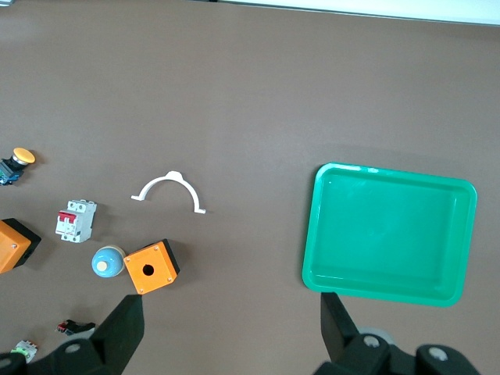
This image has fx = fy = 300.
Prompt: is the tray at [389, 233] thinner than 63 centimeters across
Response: Yes.

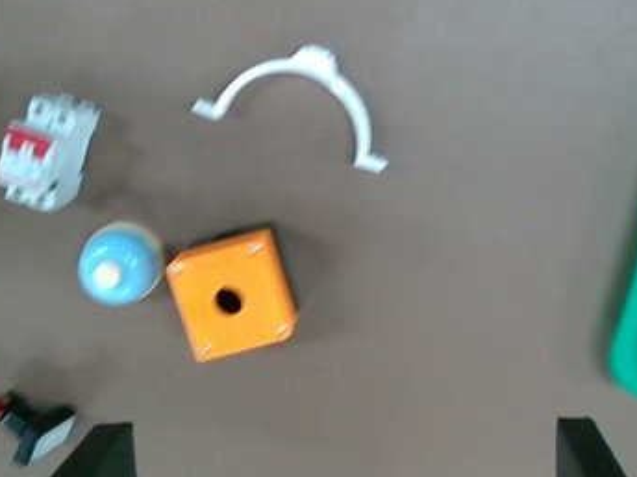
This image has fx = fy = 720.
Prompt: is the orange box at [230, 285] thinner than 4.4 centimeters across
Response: No.

